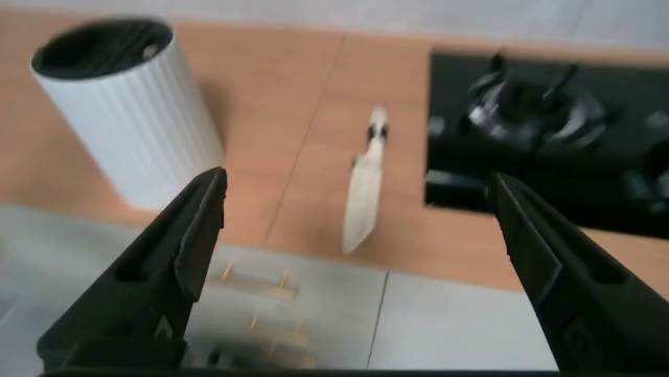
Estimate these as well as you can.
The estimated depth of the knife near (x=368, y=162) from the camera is 19 inches.
